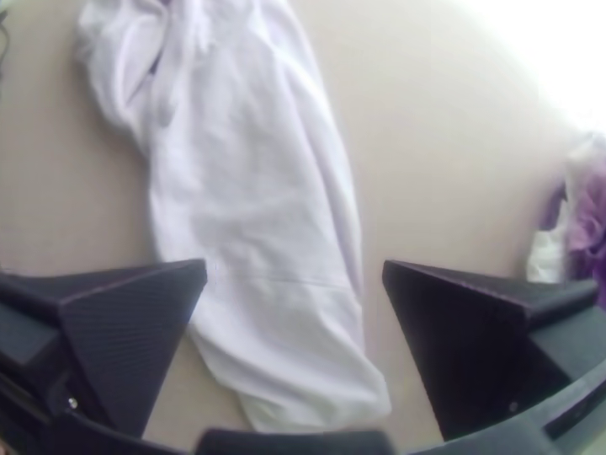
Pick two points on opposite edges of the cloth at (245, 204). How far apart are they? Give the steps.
Actual size ≈ 16.2 cm
Endpoints: (155, 241), (348, 164)
Apparent size = √((348 − 155)² + (241 − 164)²) = 208 px
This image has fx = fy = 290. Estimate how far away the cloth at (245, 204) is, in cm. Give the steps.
Distance from the camera = focal length × actual size / apparent size = 290 × 16.2 / 208 = 22.6 cm
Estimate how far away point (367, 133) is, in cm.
24.4
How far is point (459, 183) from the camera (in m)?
0.239
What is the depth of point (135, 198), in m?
0.229
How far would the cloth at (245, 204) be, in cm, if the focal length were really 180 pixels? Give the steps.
Distance from the camera = focal length × actual size / apparent size = 180 × 16.2 / 208 = 14.0 cm
